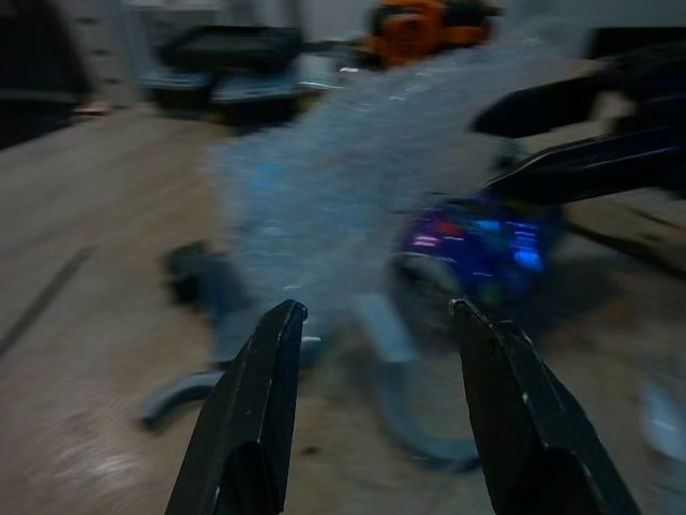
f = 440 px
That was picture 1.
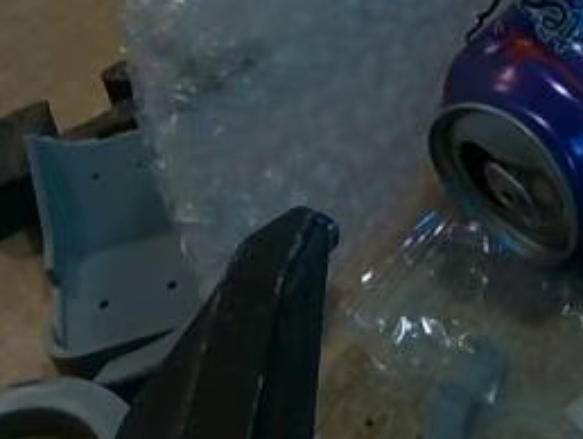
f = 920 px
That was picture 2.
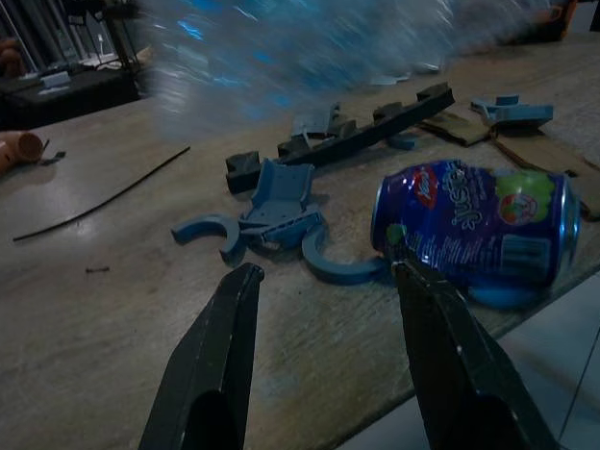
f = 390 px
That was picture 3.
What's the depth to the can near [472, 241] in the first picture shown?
23.4 cm
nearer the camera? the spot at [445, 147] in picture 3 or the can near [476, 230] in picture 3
the can near [476, 230] in picture 3
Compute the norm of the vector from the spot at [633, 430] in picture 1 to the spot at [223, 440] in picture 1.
20.4 cm
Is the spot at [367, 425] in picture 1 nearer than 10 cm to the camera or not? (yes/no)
no
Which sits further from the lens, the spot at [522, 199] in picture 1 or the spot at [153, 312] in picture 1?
the spot at [153, 312] in picture 1
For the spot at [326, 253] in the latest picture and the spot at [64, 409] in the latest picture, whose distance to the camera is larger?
the spot at [326, 253] in the latest picture
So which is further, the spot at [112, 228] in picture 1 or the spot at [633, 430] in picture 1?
the spot at [112, 228] in picture 1
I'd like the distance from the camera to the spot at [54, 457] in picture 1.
20.0 cm
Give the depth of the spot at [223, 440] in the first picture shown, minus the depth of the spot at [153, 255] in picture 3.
-24.9 cm
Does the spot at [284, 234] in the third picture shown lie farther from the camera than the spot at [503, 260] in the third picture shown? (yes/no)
yes
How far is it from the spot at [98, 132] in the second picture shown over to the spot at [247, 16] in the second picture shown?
9.2 cm
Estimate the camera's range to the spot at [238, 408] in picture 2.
7.6 cm
